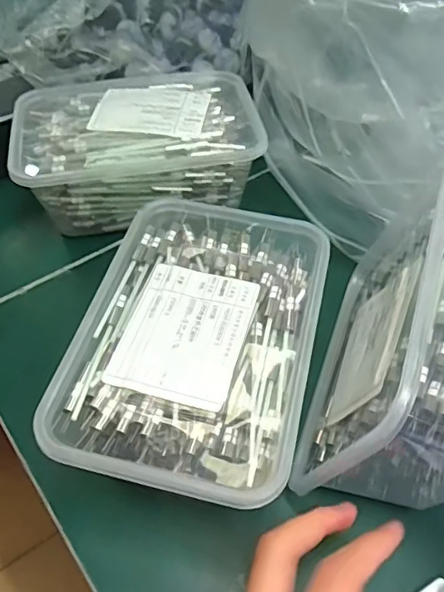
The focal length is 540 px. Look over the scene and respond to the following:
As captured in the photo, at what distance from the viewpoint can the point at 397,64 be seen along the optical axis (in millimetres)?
320

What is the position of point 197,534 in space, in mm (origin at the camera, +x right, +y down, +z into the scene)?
(-14, 136, 301)

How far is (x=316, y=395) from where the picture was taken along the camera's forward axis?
31.5cm

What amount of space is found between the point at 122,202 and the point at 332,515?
0.818 feet

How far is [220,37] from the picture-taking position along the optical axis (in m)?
0.458

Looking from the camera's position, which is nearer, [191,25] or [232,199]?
[232,199]

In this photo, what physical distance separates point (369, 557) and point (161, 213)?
215mm

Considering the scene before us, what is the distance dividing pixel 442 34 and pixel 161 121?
0.603 ft

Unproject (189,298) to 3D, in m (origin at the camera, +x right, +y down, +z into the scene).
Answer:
(-0.017, 0.001, 0.286)

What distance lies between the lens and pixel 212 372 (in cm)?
25.7

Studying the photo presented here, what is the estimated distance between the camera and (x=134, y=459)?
9.27 inches

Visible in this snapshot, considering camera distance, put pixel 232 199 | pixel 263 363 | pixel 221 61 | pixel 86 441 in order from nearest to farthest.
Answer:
pixel 86 441
pixel 263 363
pixel 232 199
pixel 221 61

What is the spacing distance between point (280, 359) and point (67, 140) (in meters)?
0.214

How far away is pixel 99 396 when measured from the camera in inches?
9.93

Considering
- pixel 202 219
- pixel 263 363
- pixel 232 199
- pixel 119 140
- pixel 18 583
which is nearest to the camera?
pixel 263 363

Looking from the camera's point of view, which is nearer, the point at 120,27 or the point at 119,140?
the point at 119,140

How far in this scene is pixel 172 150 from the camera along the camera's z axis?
14.28 inches

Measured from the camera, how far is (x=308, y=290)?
0.295m

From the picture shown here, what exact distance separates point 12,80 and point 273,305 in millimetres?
343

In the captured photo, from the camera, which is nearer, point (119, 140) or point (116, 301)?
point (116, 301)

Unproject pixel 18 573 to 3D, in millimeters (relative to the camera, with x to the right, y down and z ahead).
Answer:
(-349, 476, 901)

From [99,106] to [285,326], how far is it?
0.737ft

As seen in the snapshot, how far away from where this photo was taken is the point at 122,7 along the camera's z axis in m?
0.474
